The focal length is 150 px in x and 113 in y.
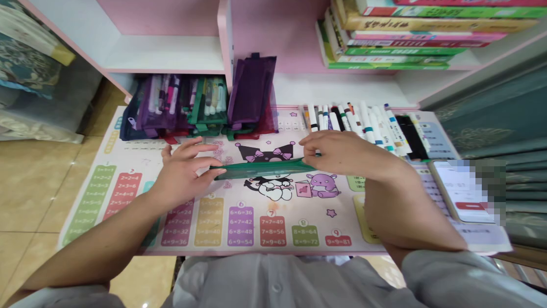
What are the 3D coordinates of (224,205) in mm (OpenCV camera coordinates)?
(-95, 133, 283)

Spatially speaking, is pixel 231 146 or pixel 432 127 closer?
pixel 231 146

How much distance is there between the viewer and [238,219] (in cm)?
27.8

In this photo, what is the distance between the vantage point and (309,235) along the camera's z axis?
0.29 meters

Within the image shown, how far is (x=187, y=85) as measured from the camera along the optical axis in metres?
0.33

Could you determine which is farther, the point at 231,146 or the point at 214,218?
the point at 231,146

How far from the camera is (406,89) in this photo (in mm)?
510

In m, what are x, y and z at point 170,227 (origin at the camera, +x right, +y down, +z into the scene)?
(-0.186, 0.180, 0.245)

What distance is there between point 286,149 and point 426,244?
0.881 ft

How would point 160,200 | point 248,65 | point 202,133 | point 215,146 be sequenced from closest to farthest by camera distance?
point 160,200 → point 215,146 → point 202,133 → point 248,65

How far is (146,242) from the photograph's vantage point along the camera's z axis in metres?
0.23

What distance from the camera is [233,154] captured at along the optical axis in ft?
1.08

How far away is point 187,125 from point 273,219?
0.31 metres

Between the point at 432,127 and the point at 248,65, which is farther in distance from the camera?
the point at 432,127

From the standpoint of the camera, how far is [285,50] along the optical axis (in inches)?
16.66

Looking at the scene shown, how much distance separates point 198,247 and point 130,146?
0.31 m

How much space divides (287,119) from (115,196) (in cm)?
43.6

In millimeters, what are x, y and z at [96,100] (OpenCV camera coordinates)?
(-1310, -538, 908)

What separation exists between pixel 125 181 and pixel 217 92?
318 mm

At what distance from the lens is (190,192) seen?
0.19 m

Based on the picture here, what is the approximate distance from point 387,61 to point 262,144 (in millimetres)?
293

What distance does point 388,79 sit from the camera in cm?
52.2

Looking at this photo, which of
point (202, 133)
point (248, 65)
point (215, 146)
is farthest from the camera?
point (248, 65)
